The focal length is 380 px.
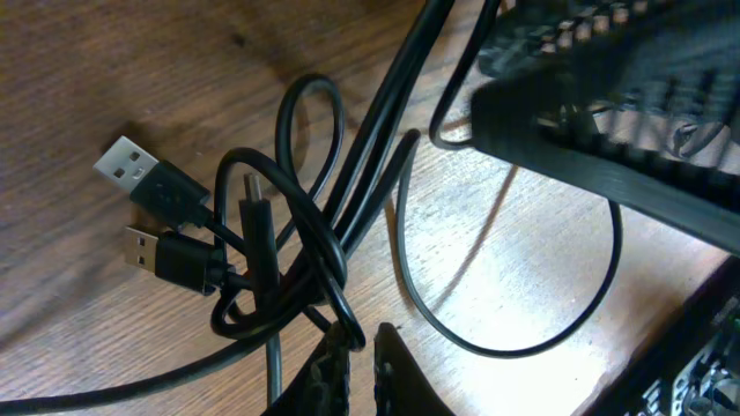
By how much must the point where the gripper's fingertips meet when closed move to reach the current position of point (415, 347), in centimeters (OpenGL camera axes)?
(2.4, -3.8, -9.8)

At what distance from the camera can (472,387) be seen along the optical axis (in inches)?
9.06

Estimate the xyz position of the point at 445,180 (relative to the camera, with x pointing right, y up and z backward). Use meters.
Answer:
(0.034, 0.013, -0.172)

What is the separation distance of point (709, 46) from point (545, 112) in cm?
2.8

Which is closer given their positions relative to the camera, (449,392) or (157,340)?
(157,340)

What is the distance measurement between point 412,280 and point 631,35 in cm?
13.0

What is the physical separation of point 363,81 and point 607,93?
85mm

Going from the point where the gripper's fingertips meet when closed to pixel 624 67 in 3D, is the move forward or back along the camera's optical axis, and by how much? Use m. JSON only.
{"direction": "back", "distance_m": 0.025}

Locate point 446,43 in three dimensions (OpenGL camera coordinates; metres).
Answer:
(0.031, 0.067, -0.151)

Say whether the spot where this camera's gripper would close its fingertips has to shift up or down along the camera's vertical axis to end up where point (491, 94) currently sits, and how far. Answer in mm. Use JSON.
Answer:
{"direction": "up", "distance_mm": 60}

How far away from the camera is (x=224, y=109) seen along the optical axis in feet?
0.388

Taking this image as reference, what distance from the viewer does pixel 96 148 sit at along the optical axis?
0.105m

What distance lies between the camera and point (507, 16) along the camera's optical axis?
0.370 ft

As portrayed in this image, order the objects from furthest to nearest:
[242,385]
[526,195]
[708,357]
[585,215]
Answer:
[708,357] → [585,215] → [526,195] → [242,385]

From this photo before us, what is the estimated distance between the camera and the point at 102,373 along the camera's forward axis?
0.122 meters

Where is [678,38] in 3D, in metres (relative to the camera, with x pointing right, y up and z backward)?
(0.053, 0.029, -0.064)

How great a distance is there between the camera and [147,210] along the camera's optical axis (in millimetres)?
109

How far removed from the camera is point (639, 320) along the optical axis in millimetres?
331

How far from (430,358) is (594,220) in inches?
5.64

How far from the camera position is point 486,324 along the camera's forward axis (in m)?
0.218

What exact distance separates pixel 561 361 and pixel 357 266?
8.21 inches

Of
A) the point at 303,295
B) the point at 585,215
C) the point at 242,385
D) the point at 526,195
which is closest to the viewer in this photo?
the point at 303,295

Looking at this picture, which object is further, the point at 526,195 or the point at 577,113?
the point at 526,195

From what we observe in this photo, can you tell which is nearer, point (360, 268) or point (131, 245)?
point (131, 245)

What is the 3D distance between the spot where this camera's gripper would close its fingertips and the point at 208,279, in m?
0.053

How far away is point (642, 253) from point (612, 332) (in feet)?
0.229

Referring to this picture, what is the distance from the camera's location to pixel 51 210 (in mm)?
104
